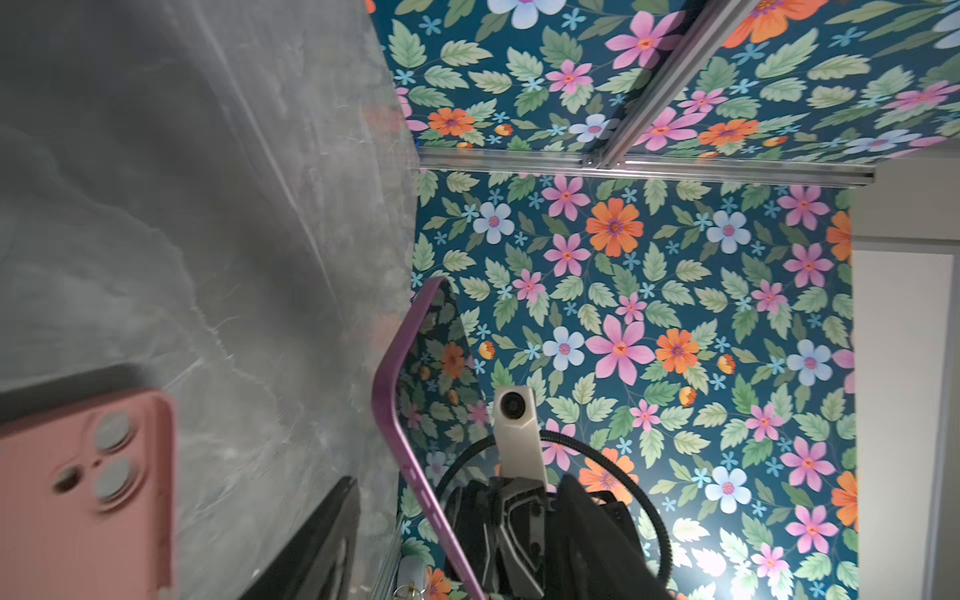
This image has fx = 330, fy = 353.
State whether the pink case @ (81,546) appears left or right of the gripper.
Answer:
left
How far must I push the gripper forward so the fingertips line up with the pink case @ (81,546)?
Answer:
1.0 cm
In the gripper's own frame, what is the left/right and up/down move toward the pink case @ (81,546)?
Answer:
13.4 cm left, 3.8 cm down
